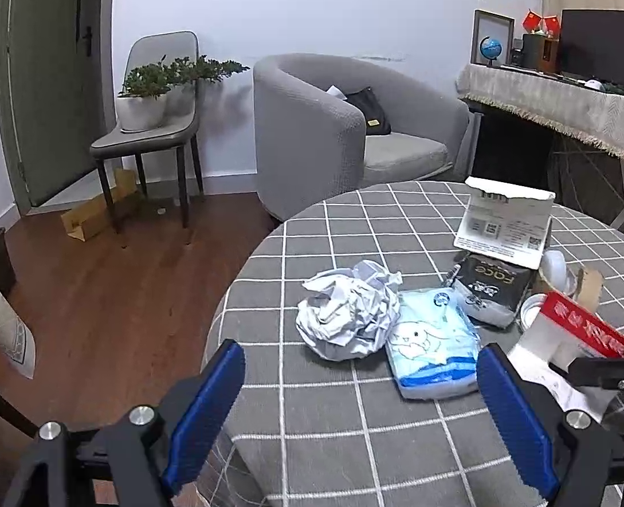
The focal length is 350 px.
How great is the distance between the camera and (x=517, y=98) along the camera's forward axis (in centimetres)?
113.1

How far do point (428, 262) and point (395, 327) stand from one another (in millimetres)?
107

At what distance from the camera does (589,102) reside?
30.16 inches

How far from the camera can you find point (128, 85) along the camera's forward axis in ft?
3.468

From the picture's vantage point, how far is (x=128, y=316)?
976 millimetres

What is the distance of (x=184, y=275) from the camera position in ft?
3.771

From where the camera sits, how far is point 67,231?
1407 mm

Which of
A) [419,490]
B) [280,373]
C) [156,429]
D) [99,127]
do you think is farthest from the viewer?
[99,127]

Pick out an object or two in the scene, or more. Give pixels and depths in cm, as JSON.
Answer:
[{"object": "grey armchair", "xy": [337, 129], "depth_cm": 85.1}, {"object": "torn white carton", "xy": [506, 227], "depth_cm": 25.8}, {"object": "blue tissue pack", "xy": [431, 347], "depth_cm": 18.1}, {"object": "long cluttered desk", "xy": [617, 124], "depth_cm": 66.7}, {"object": "grey checked cloth", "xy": [360, 472], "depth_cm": 13.8}, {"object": "black pack", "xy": [492, 286], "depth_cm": 21.8}]

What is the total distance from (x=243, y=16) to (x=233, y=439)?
5.396 feet

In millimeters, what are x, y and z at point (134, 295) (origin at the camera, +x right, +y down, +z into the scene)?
(-590, 138, 1058)

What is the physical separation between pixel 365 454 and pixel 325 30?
1644 millimetres

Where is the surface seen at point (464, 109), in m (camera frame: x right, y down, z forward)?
(0.565, -0.553, 1.167)

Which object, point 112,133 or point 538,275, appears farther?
point 112,133

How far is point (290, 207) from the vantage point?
1.164m

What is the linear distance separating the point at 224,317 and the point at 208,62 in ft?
4.371

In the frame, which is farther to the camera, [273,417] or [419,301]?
[419,301]

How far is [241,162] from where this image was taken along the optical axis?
5.501 ft
